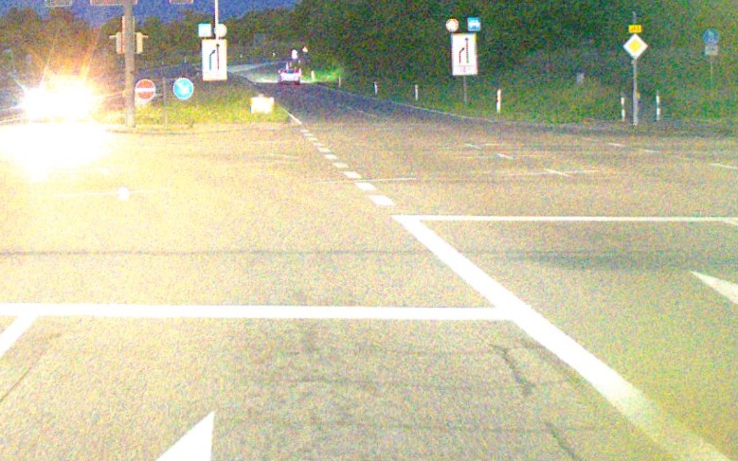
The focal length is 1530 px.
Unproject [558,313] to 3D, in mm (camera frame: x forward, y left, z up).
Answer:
(10700, -1296, -540)

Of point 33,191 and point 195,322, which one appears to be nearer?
point 195,322

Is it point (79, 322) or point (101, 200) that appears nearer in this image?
point (79, 322)

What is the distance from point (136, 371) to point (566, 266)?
5752 mm

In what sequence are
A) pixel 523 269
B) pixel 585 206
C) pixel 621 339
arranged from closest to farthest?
pixel 621 339
pixel 523 269
pixel 585 206

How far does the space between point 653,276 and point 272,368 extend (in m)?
5.17

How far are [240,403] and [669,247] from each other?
8.42 metres

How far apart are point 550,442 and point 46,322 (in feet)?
13.8

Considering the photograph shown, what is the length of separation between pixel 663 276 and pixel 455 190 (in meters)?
10.00

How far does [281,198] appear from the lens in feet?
69.5

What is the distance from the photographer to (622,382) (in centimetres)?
825

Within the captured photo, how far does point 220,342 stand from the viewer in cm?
923

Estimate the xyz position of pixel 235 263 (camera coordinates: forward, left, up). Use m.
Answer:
(13.31, 1.16, -0.27)

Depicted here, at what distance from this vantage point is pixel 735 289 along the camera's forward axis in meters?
12.1

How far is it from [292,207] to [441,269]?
6.55 metres

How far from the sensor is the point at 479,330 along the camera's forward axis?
982 centimetres

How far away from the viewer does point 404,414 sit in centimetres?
738

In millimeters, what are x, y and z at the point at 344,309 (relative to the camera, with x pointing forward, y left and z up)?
(10745, 176, -521)

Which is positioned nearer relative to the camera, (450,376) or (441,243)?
(450,376)

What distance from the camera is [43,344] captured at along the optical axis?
915 centimetres

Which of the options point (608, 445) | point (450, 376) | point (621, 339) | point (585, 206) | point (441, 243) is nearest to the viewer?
point (608, 445)

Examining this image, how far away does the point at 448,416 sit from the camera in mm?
7448

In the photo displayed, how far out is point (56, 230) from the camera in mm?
16090
